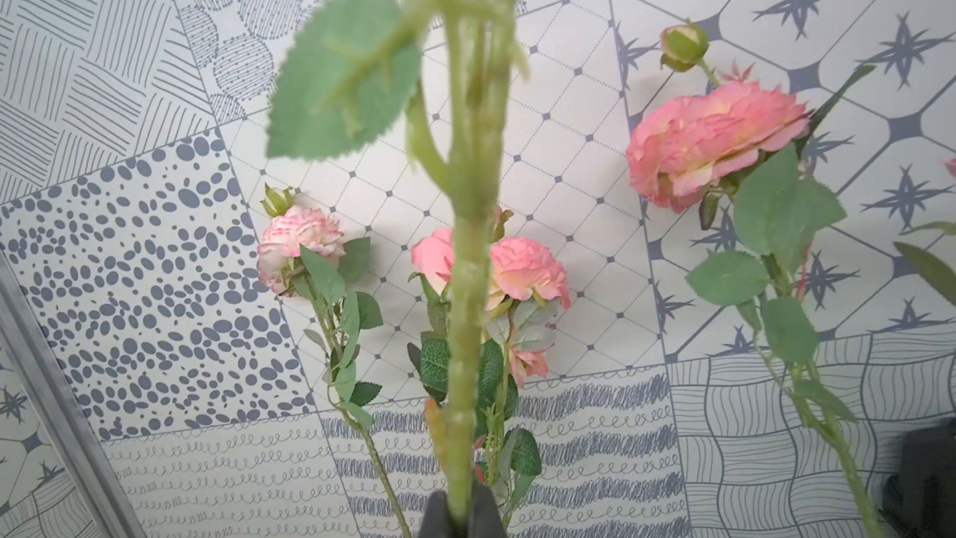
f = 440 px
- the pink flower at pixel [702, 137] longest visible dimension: 0.10 m
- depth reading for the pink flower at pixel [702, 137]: 0.24 m
